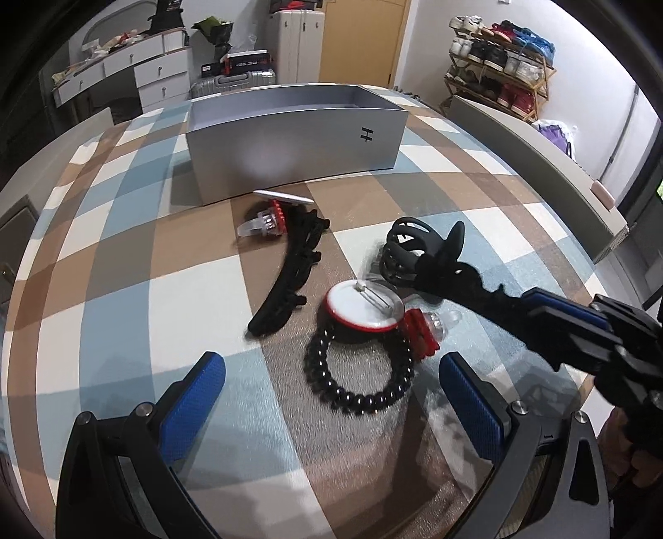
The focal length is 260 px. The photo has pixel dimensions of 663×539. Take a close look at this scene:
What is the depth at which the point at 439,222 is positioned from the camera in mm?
192

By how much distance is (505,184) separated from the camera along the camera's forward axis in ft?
0.86

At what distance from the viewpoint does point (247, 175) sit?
0.17m

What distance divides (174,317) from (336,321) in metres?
0.09

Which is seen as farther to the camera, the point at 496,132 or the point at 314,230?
the point at 496,132

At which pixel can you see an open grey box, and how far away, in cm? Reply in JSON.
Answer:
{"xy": [298, 137], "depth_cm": 16.5}

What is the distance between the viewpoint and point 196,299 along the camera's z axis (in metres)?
0.13

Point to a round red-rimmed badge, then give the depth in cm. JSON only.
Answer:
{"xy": [365, 305], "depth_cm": 13.2}

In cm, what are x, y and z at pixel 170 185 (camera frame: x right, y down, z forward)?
(-15.1, -9.2, 19.1)

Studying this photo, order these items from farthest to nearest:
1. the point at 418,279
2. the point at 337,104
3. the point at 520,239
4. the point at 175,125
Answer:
the point at 175,125
the point at 337,104
the point at 520,239
the point at 418,279

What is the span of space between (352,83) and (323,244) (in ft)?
7.86

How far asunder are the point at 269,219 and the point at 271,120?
7.2 cm

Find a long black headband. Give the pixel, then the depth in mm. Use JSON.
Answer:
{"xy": [289, 278], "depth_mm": 136}

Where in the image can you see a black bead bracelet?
(356, 373)

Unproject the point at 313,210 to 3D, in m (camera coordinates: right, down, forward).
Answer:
(-0.012, -0.049, 0.167)

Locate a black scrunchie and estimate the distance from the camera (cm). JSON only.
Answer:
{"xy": [403, 261], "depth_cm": 13.0}

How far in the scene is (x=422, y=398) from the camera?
0.11 m

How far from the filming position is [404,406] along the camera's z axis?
0.11 metres

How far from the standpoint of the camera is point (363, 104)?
227 mm

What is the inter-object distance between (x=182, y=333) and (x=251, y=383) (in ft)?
0.16

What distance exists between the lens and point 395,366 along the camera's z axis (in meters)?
0.12

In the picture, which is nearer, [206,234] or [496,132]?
[206,234]
